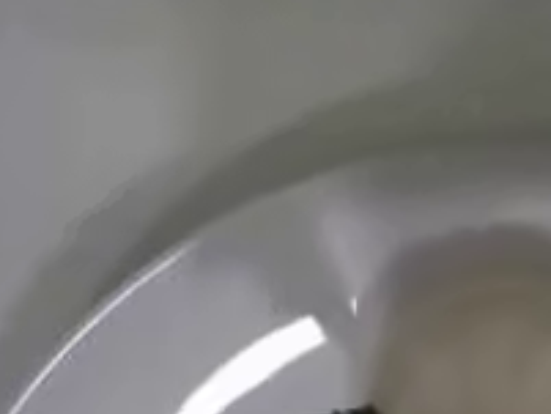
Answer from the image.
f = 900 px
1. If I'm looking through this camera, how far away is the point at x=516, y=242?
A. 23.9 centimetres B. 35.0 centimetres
A. 23.9 centimetres
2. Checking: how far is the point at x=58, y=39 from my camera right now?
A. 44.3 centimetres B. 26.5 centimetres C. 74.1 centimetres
B. 26.5 centimetres
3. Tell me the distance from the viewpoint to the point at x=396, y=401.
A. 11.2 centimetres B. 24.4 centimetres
B. 24.4 centimetres
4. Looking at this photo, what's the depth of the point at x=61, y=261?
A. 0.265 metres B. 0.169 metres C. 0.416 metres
A. 0.265 metres
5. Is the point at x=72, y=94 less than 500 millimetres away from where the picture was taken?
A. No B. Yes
B. Yes
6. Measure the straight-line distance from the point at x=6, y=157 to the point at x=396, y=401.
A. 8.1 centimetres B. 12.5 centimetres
B. 12.5 centimetres
